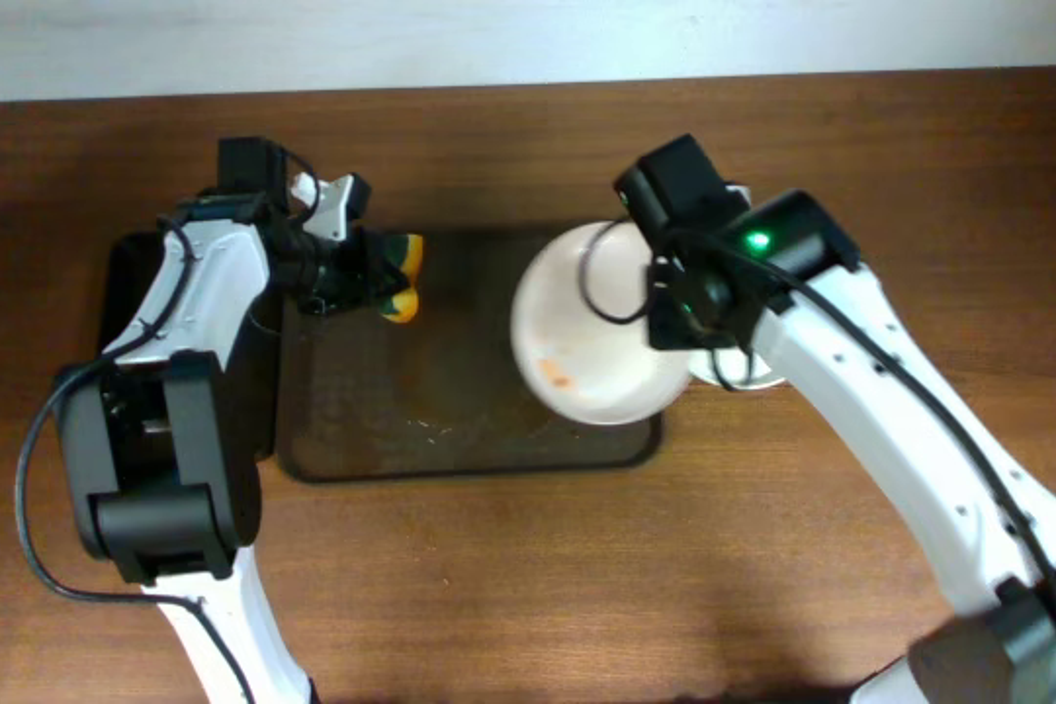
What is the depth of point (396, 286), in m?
0.918
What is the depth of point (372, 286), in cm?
82.5
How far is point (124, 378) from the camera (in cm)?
52.9
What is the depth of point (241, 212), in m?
0.677
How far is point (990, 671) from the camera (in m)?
0.420
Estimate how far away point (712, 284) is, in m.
0.502
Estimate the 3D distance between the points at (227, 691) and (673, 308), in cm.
42.0
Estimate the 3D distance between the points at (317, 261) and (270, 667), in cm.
35.2
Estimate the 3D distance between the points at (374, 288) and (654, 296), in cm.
28.2
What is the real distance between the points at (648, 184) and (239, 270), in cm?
30.0
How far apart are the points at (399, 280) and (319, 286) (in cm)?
12.4
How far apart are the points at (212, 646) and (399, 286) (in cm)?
43.2
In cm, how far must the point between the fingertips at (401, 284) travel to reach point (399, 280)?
0.9
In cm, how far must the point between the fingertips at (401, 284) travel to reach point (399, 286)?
1.1
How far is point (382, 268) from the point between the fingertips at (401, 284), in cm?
3.6
